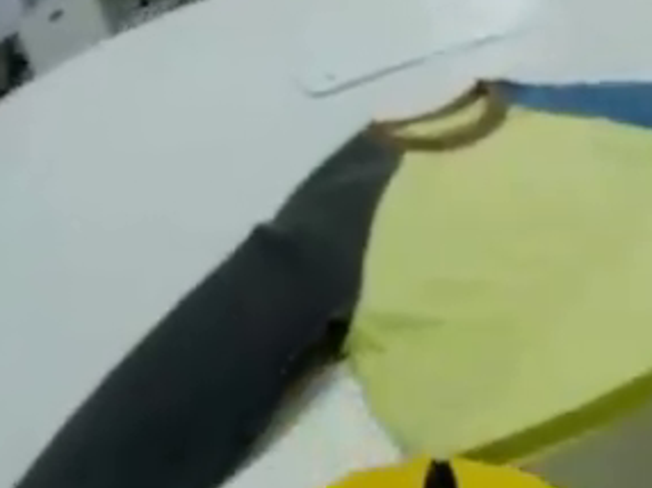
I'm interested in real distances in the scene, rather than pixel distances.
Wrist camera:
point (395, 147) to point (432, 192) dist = 6.3 cm.
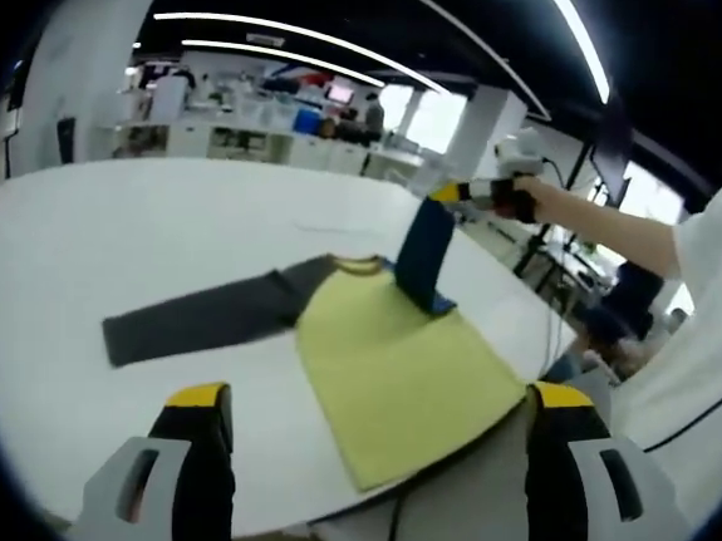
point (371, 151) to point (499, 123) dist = 259.5 cm.
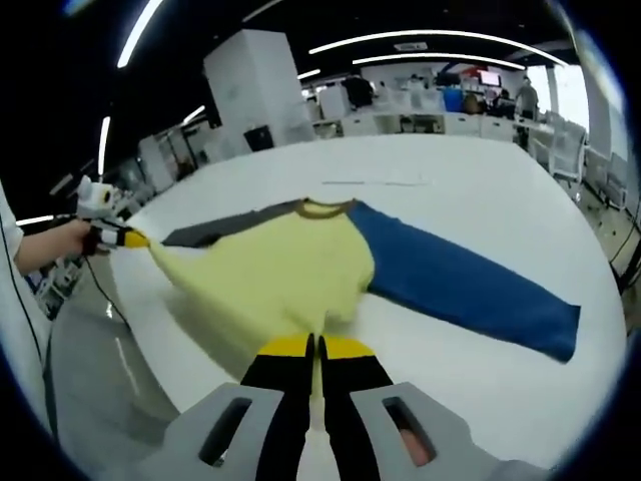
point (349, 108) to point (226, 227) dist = 248.6 cm.
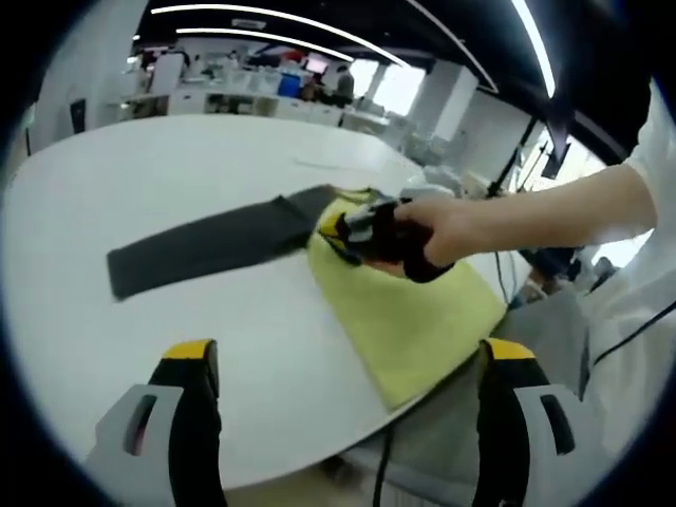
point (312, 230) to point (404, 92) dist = 715.4 cm.
